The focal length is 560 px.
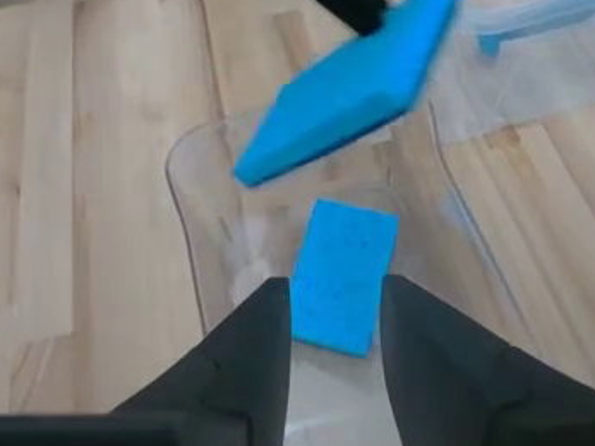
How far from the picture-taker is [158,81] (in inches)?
20.16

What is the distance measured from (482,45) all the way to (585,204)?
0.511 ft

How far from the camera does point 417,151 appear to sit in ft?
1.48

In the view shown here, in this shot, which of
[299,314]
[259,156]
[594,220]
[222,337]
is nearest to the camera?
[222,337]

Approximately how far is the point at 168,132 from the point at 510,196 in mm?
286

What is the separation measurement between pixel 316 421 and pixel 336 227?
13.2 centimetres

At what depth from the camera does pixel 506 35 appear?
344 mm

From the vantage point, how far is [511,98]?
41.8 centimetres

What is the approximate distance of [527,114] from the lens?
446mm

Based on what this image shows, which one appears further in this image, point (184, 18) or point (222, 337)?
point (184, 18)

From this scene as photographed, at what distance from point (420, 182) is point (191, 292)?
0.642 ft

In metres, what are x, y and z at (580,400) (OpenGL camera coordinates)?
(0.031, -0.020, -0.062)

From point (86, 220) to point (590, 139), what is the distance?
1.347ft

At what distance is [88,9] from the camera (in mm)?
568

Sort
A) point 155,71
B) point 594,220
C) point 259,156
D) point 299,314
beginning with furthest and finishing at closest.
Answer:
point 155,71 → point 594,220 → point 299,314 → point 259,156

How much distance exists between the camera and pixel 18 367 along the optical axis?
0.39 meters

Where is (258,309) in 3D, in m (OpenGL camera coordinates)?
(-0.006, -0.013, -0.087)

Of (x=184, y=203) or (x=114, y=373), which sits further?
(x=184, y=203)

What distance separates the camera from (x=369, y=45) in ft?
0.72

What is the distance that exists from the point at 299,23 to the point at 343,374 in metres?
0.34

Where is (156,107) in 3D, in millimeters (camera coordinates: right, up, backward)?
(-127, 105, -496)

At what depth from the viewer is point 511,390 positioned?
64 mm

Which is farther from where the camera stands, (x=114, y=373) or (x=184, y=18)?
(x=184, y=18)
